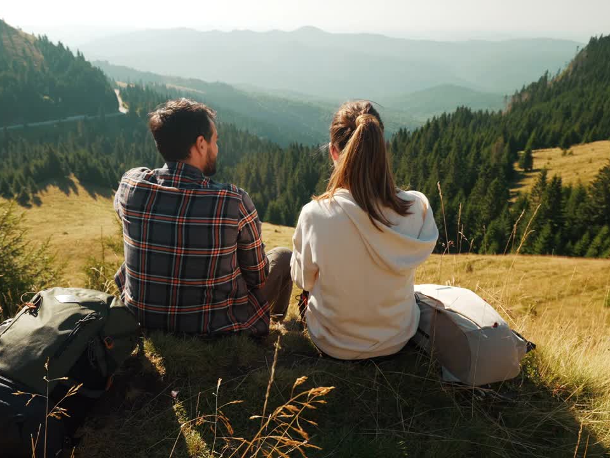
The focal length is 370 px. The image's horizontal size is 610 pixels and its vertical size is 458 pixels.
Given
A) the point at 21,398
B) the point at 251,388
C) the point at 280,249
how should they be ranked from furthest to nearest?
the point at 280,249, the point at 251,388, the point at 21,398

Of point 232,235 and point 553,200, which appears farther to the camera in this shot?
point 553,200

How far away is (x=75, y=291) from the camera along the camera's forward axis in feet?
9.56

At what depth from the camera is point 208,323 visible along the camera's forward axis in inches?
134

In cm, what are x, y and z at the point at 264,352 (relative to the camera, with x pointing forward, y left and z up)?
(355, 40, -121)

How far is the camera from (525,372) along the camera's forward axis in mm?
3444

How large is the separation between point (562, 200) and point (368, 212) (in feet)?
208

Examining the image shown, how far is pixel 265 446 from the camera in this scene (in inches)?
98.3

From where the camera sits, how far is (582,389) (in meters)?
3.27

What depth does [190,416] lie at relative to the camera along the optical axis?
108 inches

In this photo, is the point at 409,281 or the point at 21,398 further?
the point at 409,281

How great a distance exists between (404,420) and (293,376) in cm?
93

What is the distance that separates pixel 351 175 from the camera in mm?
2878

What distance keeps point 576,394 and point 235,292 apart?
307 cm

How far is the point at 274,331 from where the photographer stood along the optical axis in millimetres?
4198

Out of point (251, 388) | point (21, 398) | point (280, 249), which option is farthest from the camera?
point (280, 249)

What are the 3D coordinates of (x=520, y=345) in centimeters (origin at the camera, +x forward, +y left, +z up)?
(305, -174, -95)

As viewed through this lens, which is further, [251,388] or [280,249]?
[280,249]

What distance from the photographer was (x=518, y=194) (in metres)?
64.9

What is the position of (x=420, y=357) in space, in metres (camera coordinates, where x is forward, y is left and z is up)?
(3.40, -1.05, -1.18)

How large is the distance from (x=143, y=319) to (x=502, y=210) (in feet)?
210

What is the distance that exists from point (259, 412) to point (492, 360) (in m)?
1.89

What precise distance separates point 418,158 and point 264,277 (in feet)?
268
